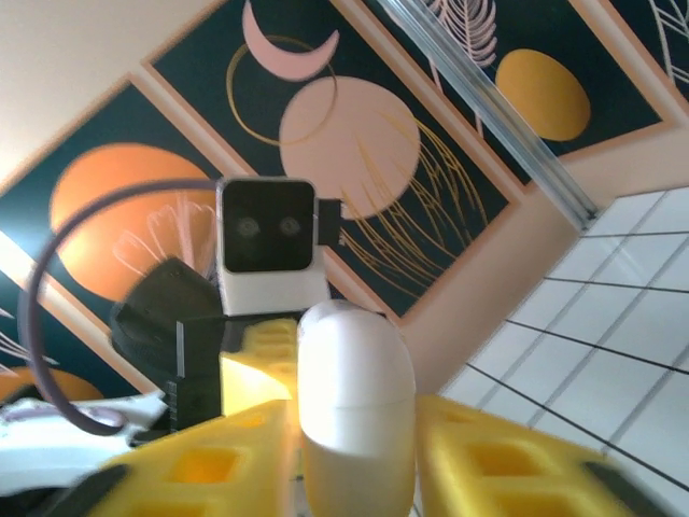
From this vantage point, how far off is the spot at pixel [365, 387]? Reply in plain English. The estimated depth of the spot at pixel [365, 387] from the camera is 77 mm.
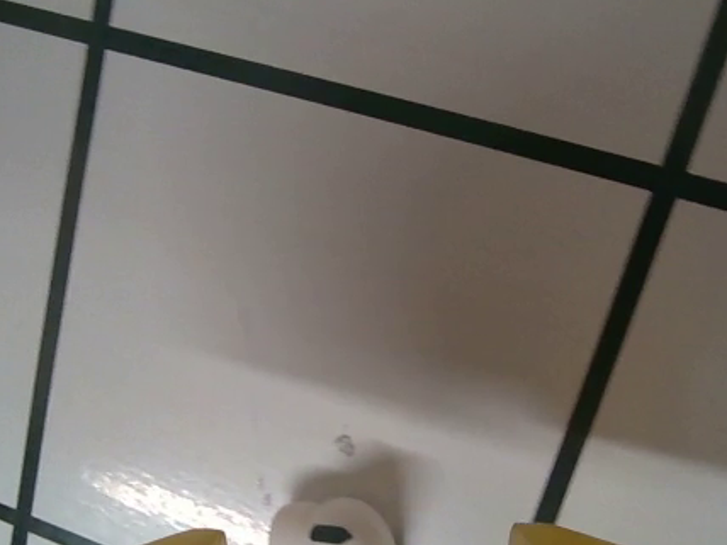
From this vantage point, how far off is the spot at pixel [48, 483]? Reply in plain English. The estimated depth of the spot at pixel [48, 483] from the camera is 136 mm.
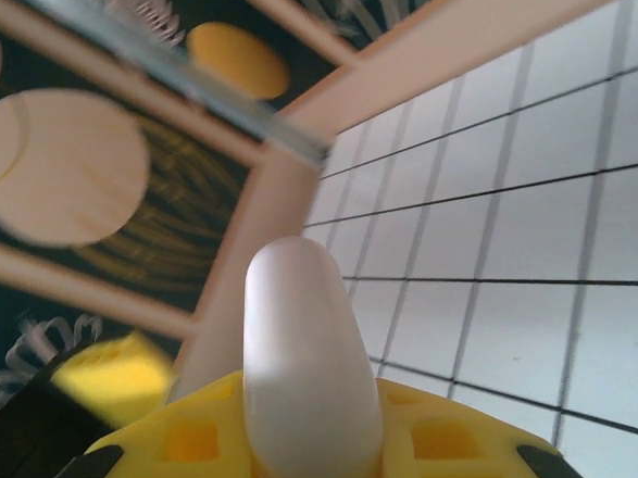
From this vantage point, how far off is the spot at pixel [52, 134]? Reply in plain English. The estimated depth of the spot at pixel [52, 134] from the camera is 667 mm.
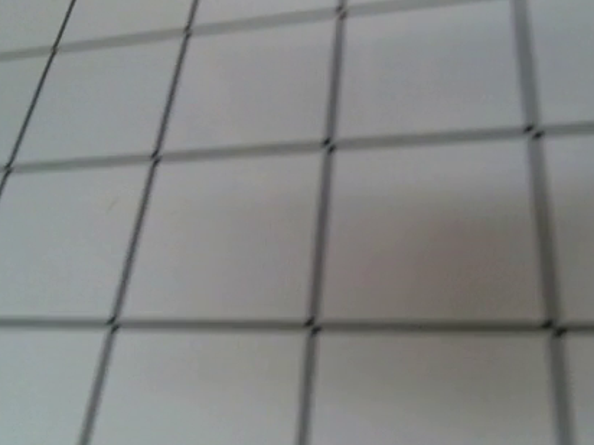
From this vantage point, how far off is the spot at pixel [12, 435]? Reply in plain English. The estimated depth of the spot at pixel [12, 435] from the camera is 256 mm.
